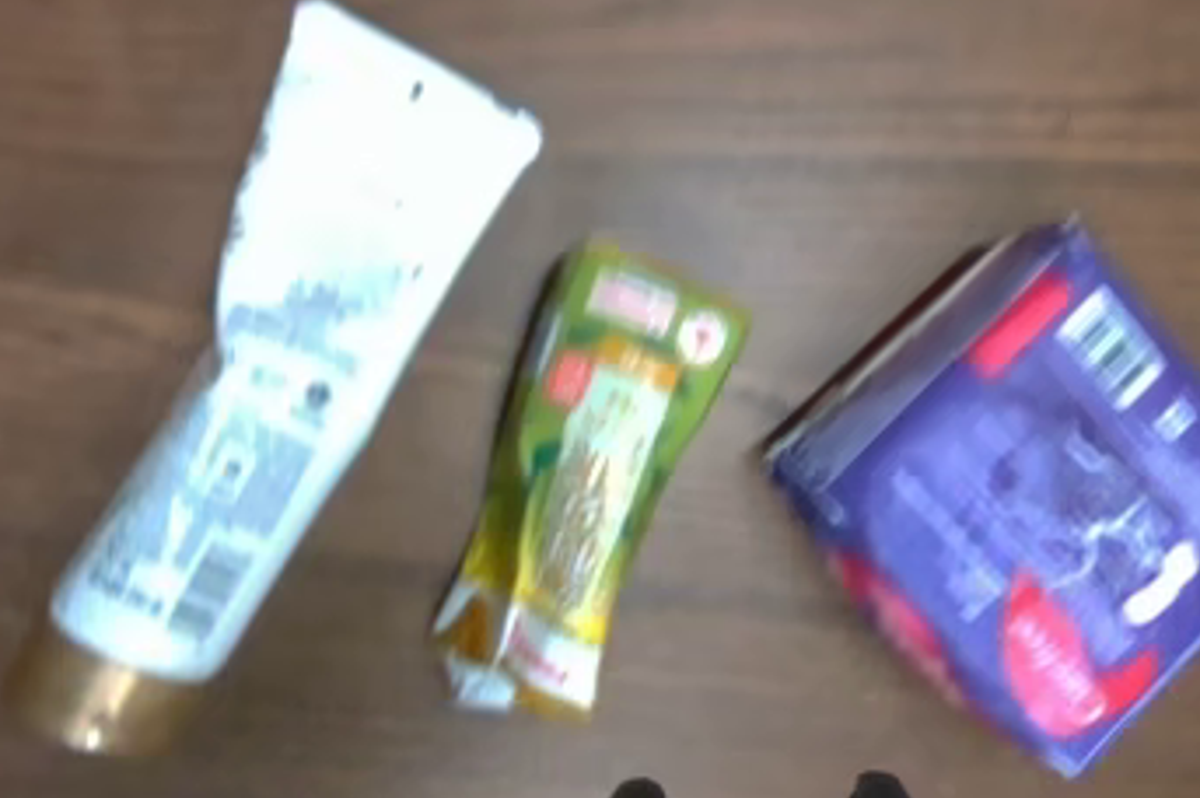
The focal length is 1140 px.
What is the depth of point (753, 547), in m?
0.381
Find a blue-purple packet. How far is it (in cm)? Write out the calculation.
Location: (1047, 505)
Opposite edges: (889, 327), (1187, 656)
Size in pixels = √((1187 - 889)² + (656 - 327)²) = 444 px
True size ≈ 13.8 cm
Depth = focal length × true size / size in pixels = 1140 × 13.8 / 444 = 35.4 cm
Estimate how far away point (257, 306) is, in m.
0.307
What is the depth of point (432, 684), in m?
0.360
